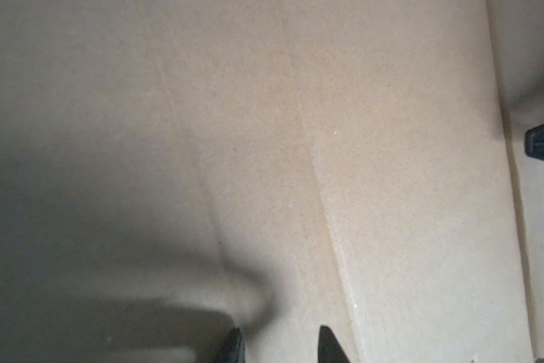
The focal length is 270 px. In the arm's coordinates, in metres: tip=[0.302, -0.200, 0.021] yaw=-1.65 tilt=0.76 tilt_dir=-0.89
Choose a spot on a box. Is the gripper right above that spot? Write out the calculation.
Box: at (217, 124)
Spot straight below the gripper: (258, 327)
Offset right in the image ≈ -0.017 m
Offset up in the image ≈ 0.071 m
Image right, in the arm's axes = (cos(yaw), sin(yaw)) = (cos(-1.65), sin(-1.65)) = (-0.079, -0.997)
Image up, in the arm's axes = (-sin(yaw), cos(yaw)) = (0.997, -0.079)
Move = offset right × image right + offset up × image up = -0.017 × (-0.079, -0.997) + 0.071 × (0.997, -0.079) = (0.072, 0.011) m
Target = tip + move = (0.302, -0.200) + (0.072, 0.011) = (0.374, -0.189) m
Length of the move = √(0.072² + 0.011²) = 0.073 m
Lined up (within 0.02 m)? 0.073 ≥ 0.02, so no
